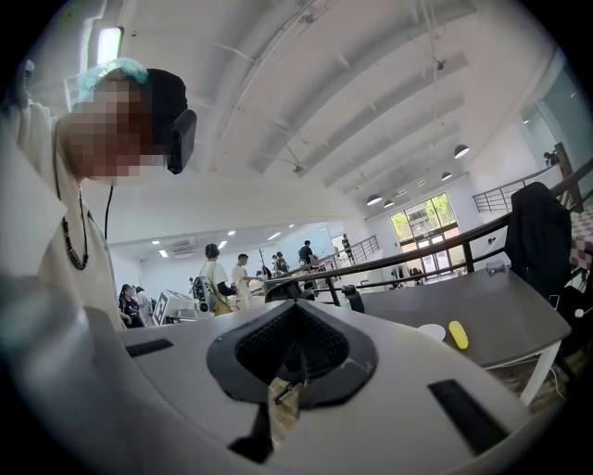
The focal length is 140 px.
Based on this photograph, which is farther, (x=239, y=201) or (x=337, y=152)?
(x=337, y=152)

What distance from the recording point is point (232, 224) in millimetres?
2707

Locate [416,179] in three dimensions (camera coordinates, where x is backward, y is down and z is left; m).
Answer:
(-4.682, -2.359, -5.157)

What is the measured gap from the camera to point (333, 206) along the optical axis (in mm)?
4976

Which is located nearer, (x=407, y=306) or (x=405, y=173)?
(x=407, y=306)

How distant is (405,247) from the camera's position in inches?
213.87

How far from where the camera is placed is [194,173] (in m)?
2.38

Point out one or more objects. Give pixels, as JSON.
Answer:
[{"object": "railing", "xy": [435, 250]}]

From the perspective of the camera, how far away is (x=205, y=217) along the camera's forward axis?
2413 mm

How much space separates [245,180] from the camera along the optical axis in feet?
10.12

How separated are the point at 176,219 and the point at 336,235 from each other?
5284mm

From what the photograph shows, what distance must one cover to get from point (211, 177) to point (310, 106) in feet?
7.84

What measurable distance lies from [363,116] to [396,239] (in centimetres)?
521.1

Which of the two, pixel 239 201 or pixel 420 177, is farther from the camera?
pixel 420 177

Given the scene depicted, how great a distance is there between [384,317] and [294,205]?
11.316 feet

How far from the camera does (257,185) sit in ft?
10.71

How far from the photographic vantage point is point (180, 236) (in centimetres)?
212.3

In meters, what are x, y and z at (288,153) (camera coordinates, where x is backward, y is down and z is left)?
(-3.195, -2.010, 0.175)
